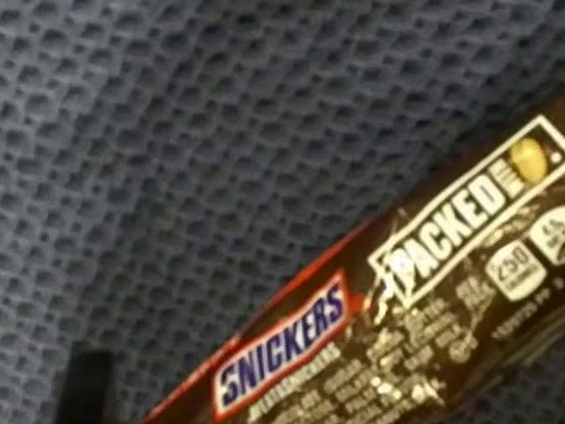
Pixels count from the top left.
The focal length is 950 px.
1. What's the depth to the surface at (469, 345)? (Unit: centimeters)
15.6cm, roughly.
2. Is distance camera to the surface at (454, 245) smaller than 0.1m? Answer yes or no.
No.
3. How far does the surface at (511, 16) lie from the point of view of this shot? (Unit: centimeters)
Its depth is about 16.1cm.
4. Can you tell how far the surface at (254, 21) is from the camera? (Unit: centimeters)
The camera is 15.7cm from the surface at (254, 21).
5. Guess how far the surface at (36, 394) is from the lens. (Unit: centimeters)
Looks like 17.9cm.
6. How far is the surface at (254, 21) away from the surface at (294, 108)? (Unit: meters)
Roughly 0.017m in a straight line.
